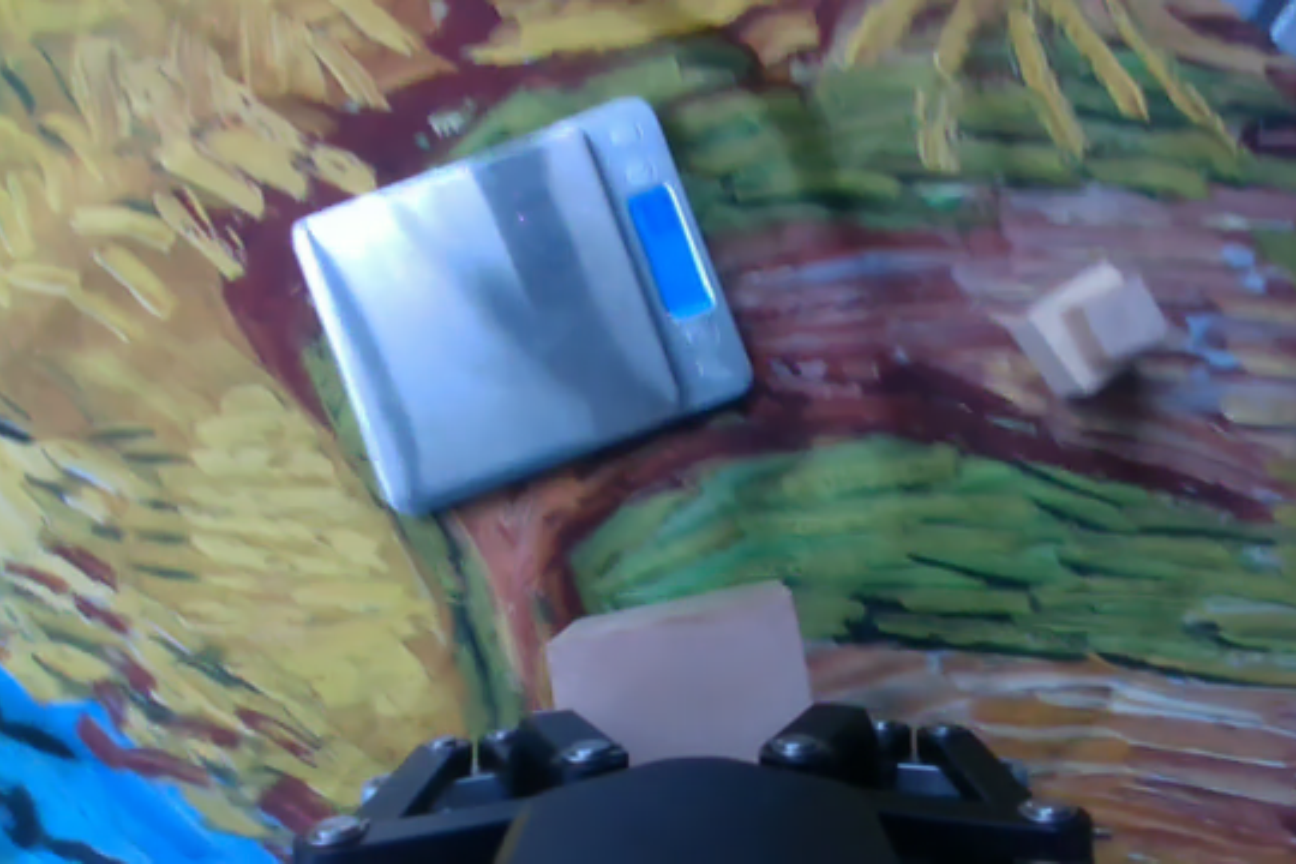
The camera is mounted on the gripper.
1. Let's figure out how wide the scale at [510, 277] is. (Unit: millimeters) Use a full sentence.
The scale at [510, 277] is approximately 126 mm in width.
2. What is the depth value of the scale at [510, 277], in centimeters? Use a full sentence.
The depth of the scale at [510, 277] is 35.6 cm.
